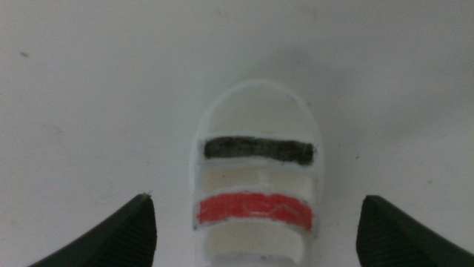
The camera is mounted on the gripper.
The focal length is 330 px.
**What's the along-axis gap between the gripper tips and the point @ (255, 178)? [cm]**
1.4 centimetres

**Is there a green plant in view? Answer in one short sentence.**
No, there is no green plant in view.

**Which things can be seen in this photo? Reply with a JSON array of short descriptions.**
["white rounded object with a black band and a red band", "two dark gripper fingers", "pale grey surface"]

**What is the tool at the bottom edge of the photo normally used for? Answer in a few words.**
Grasping and holding objects

**Operator question: how far should I jog the arm left/right and up/down to center on the point @ (255, 178)? [cm]**
0.2 centimetres to the right, then 1.2 centimetres up

